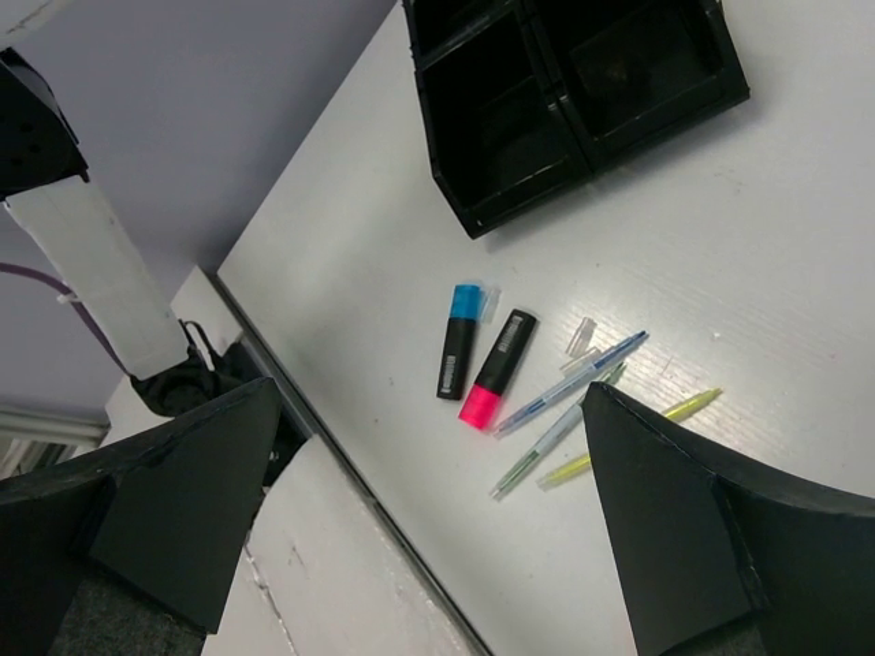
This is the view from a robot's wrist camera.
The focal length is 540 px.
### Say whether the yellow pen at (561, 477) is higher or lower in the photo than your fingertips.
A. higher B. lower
B. lower

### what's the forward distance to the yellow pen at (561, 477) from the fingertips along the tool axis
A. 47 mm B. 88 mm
B. 88 mm

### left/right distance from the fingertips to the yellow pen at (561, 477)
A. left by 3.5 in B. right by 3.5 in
B. right by 3.5 in

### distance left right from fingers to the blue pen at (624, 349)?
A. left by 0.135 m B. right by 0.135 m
B. right by 0.135 m

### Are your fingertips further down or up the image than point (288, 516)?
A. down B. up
B. up

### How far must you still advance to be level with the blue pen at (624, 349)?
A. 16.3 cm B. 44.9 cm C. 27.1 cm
A. 16.3 cm

